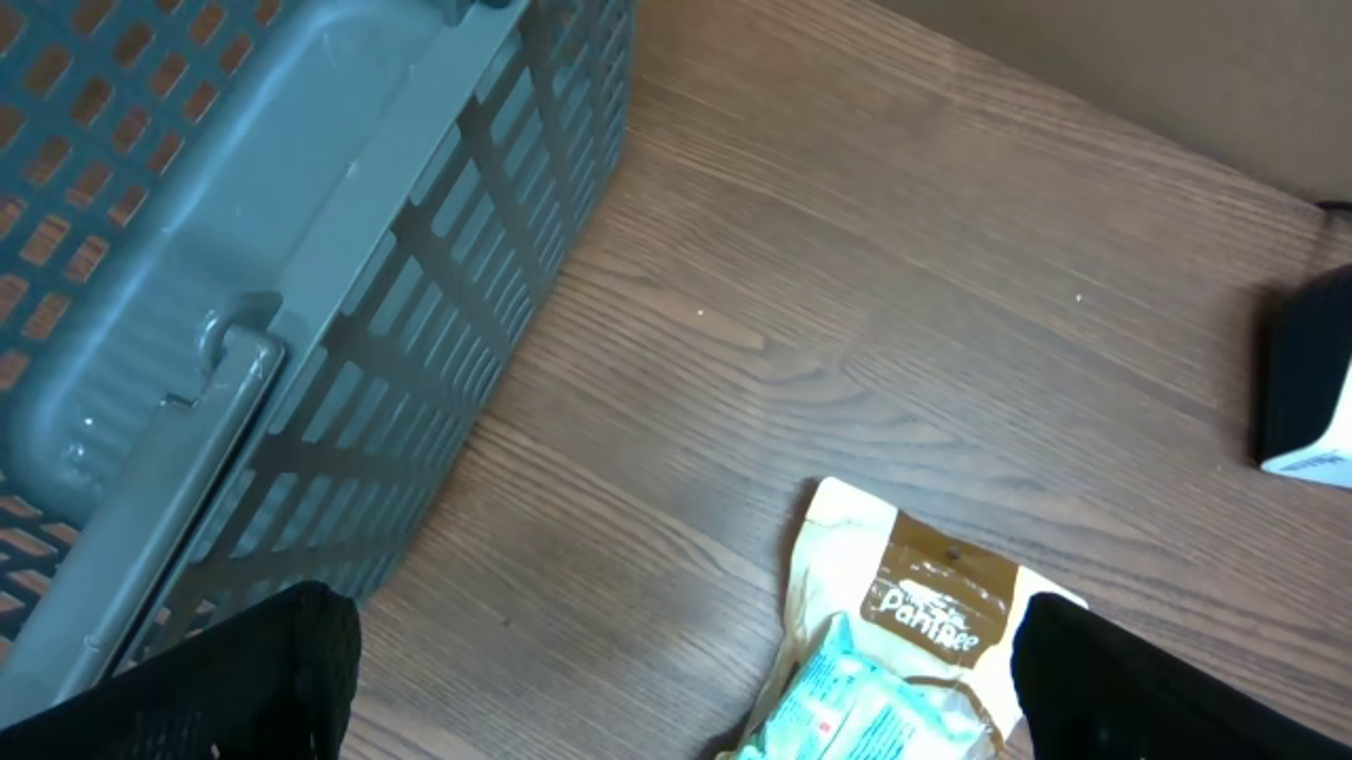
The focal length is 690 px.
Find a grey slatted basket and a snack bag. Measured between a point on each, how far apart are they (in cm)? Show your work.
Grey slatted basket: pixel (307, 169), depth ~ 42.0 cm
Snack bag: pixel (890, 685), depth ~ 32.5 cm
Gap across the image ~ 42.9 cm
Depth gap = 42.0 - 32.5 = 9.5 cm
Total distance = sqrt(gap across the image**2 + depth gap**2) = sqrt(42.9**2 + 9.5**2) = 43.9 cm
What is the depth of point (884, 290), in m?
0.43
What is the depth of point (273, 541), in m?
0.20
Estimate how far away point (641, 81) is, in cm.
45.9
